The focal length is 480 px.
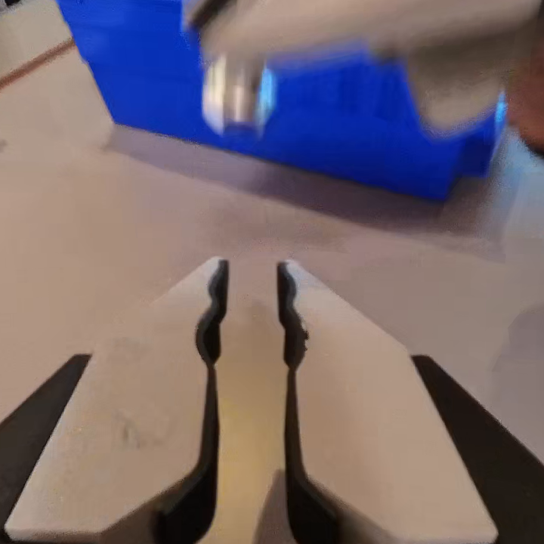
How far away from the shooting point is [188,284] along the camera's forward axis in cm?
11.7

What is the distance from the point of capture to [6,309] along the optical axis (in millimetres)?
259

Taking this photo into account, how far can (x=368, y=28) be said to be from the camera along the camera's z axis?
0.313ft

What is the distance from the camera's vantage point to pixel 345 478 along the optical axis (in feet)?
0.227

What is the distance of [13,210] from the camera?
0.322 meters

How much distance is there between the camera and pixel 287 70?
0.925ft

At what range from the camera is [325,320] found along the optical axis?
0.105 m

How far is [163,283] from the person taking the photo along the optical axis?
267 mm
